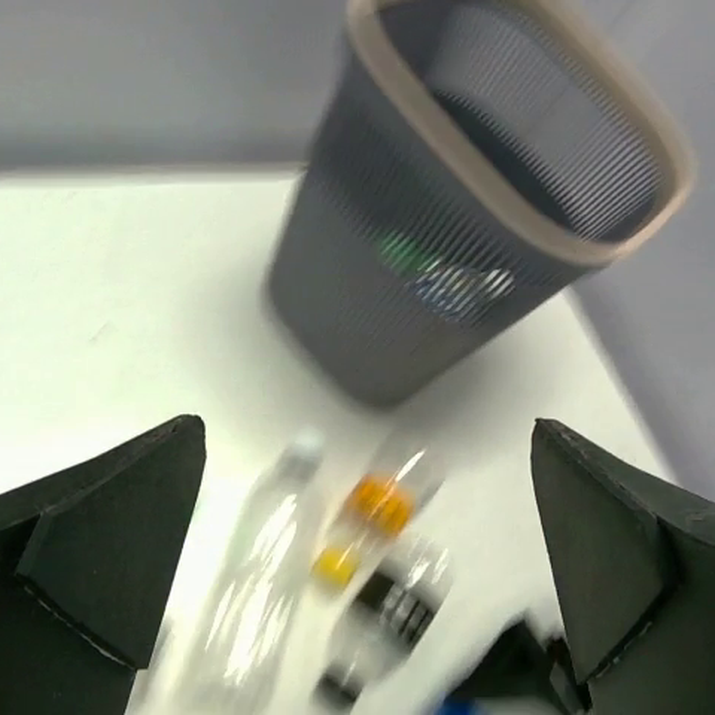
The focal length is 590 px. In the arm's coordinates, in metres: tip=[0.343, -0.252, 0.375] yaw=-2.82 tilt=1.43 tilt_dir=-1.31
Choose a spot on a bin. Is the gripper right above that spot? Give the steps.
Bin: at (472, 224)
Where the gripper would land: (167, 606)
Gap right in the picture: about 0.109 m
Gap up in the picture: about 0.197 m
Picture right, in the arm's axes = (cos(yaw), sin(yaw)) = (cos(-2.82), sin(-2.82)) = (-0.949, -0.316)
Picture up, in the arm's axes = (-sin(yaw), cos(yaw)) = (0.316, -0.949)
Move = gap right * picture right + gap up * picture up = 0.109 * (-0.949, -0.316) + 0.197 * (0.316, -0.949) = (-0.041, -0.221) m
Target = tip + move = (0.343, -0.252) + (-0.041, -0.221) = (0.302, -0.473) m
Length of the move = sqrt((-0.041)^2 + (-0.221)^2) = 0.225 m
Lined up (within 0.02 m)? 0.225 >= 0.02, so no
